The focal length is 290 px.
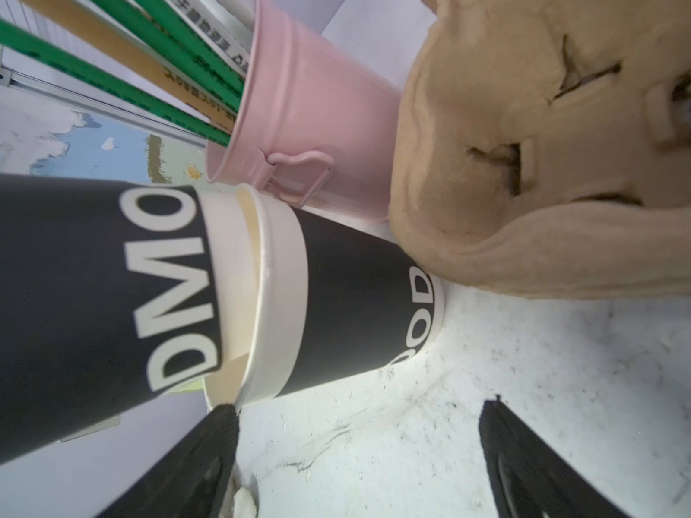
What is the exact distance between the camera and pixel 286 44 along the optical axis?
0.417 feet

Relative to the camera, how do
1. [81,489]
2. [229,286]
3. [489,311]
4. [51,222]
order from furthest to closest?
[81,489] > [489,311] > [229,286] > [51,222]

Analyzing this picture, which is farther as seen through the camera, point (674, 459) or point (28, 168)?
point (28, 168)

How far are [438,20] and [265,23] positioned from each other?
71 mm

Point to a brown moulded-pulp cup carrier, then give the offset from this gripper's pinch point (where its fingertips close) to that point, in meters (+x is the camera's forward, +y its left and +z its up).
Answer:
(551, 156), offset (0.009, -0.075, 0.084)

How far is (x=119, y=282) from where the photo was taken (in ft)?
0.225

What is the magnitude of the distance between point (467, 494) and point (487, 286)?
12.2 centimetres

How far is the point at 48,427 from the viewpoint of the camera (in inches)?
2.59

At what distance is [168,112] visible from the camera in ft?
0.365

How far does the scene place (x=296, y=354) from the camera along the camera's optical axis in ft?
0.329

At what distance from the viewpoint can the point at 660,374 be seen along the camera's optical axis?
3.67 inches

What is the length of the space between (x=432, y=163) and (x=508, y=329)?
83 millimetres

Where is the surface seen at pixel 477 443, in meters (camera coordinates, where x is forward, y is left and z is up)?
(0.140, -0.064, -0.083)

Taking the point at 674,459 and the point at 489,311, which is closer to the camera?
the point at 674,459

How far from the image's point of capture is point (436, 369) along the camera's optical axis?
16.3cm

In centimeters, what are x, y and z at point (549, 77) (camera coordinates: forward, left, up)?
(10.4, -7.6, 6.3)

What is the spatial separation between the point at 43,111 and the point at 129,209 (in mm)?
280

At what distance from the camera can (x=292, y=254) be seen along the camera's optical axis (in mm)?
97
